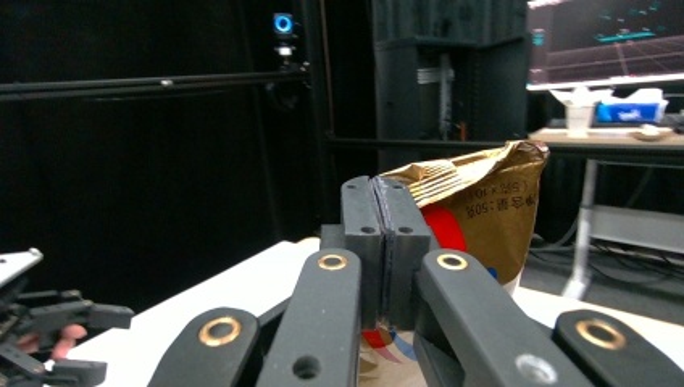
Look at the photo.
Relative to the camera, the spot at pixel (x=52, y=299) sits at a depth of 13.8 inches.
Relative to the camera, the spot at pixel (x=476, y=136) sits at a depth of 78.0 inches.
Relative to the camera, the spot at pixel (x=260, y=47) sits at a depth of 56.2 inches.
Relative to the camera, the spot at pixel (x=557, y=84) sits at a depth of 54.3 inches.
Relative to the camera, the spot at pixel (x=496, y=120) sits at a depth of 69.9 inches.
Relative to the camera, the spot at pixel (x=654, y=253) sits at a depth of 65.3 inches.
